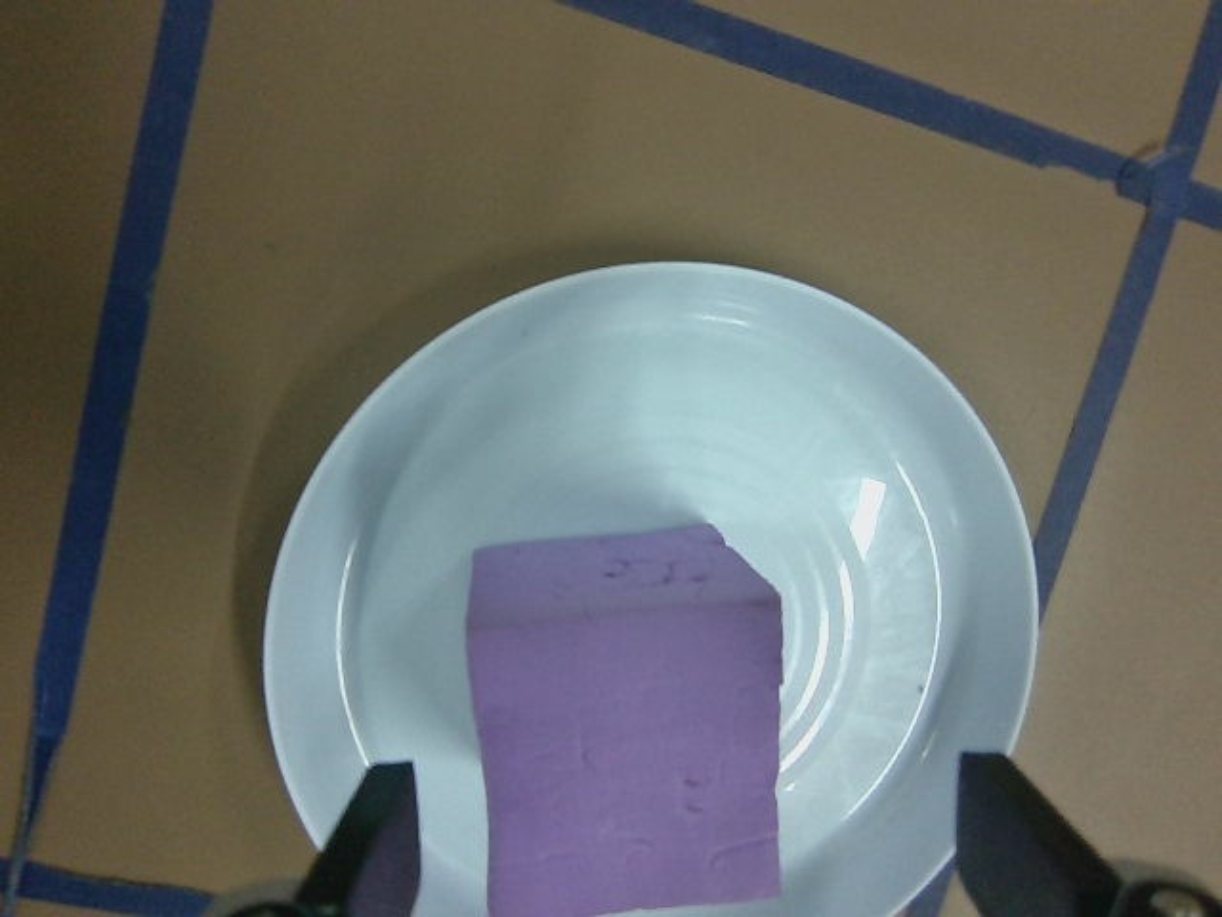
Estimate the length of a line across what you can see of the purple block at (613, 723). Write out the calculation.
Real size ≈ 5.7 cm
Edges: (477, 735), (778, 709)
Size in pixels = √((778 - 477)² + (735 - 709)²) = 302 px
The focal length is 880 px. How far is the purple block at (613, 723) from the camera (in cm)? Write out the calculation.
Depth = focal length × real size / size in pixels = 880 × 5.7 / 302 = 16.6 cm
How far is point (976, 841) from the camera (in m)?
0.138
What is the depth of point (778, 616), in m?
0.167
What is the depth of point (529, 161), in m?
0.209
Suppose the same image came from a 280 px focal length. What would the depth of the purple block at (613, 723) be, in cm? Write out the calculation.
Depth = focal length × real size / size in pixels = 280 × 5.7 / 302 = 5.3 cm
